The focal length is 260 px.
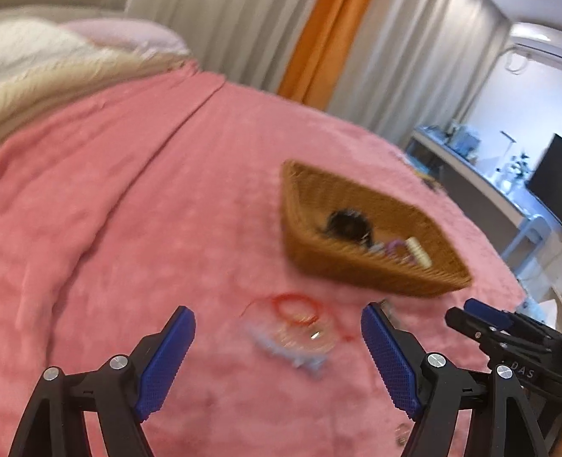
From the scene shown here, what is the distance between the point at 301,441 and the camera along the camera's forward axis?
13.6 centimetres

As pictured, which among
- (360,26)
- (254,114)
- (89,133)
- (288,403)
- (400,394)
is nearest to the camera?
(400,394)

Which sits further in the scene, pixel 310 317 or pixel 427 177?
pixel 427 177

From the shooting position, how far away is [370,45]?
1629 mm

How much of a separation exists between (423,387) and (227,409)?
13.5 cm

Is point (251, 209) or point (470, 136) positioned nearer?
point (251, 209)

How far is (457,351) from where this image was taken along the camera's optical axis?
258 millimetres

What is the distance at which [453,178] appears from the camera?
198.4 cm

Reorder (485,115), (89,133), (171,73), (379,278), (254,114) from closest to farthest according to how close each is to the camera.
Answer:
(379,278), (89,133), (254,114), (171,73), (485,115)

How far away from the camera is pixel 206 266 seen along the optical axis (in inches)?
9.37

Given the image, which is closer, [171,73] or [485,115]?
[171,73]

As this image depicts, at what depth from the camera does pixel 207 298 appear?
0.690 feet

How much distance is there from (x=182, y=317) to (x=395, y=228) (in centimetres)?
40.5

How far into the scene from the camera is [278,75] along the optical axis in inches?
68.61

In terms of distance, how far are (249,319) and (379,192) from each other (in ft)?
0.99

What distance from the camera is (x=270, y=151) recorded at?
54.3cm

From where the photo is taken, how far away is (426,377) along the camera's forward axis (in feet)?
0.21

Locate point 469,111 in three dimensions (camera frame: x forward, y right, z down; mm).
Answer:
(1896, 1865, -1182)

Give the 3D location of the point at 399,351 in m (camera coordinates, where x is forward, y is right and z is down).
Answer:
(0.076, 0.041, 0.041)

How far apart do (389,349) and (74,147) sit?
1.400 feet

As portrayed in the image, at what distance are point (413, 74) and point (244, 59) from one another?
4.657ft

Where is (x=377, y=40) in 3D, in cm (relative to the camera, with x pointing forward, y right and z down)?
(159.8, 77.4, -152.3)

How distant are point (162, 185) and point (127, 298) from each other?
0.18 meters
